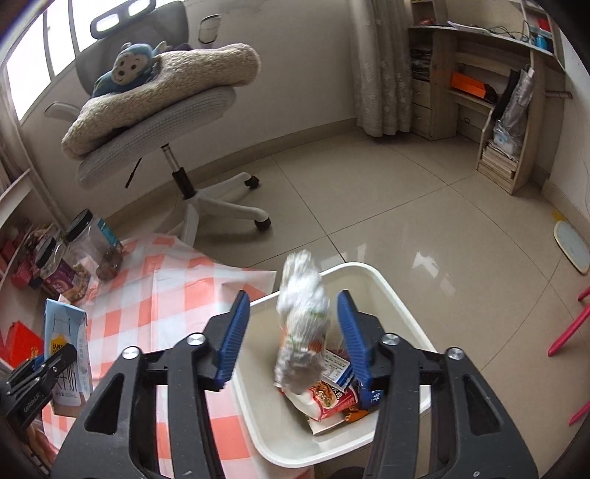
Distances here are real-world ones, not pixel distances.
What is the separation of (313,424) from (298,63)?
143.0 centimetres

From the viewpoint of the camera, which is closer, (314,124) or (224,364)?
(224,364)

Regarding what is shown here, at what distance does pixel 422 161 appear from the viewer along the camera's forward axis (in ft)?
3.099

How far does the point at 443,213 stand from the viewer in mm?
694

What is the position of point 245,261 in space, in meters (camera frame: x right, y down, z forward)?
(-0.159, 0.067, 0.722)

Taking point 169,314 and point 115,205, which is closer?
point 169,314

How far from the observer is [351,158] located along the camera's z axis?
3.463 feet

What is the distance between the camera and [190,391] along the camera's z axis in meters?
0.048

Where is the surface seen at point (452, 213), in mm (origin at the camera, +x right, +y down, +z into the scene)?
(576, -100, 685)

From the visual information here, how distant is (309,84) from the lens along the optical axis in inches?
41.34

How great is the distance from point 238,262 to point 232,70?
1.865ft

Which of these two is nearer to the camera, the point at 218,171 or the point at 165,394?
the point at 165,394

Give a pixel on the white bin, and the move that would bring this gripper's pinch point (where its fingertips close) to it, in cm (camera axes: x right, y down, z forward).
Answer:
(372,275), offset (10.4, 0.9, 16.3)

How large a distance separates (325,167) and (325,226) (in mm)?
406

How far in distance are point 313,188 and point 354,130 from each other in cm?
66.4

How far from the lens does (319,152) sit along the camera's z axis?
3.785 ft

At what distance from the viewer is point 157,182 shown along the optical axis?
1.128 meters

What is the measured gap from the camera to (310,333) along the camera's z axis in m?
0.120
